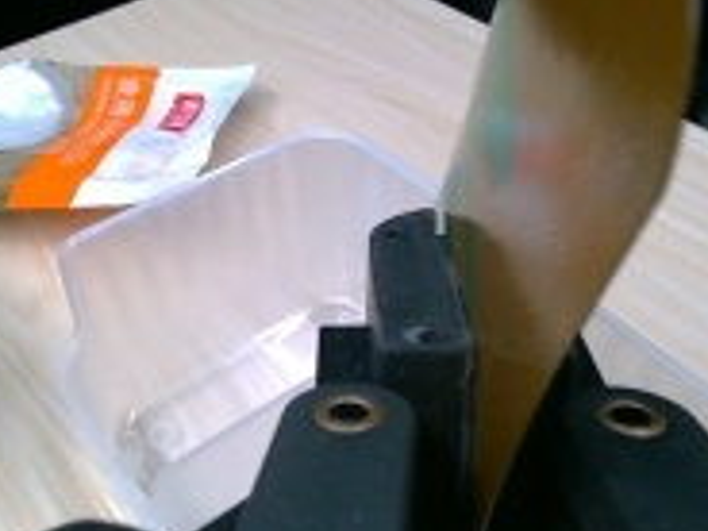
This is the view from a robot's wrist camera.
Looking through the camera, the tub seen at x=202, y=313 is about 35.8cm away.
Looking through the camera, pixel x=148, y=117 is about 48.9cm away.
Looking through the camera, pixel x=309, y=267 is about 38.2cm away.
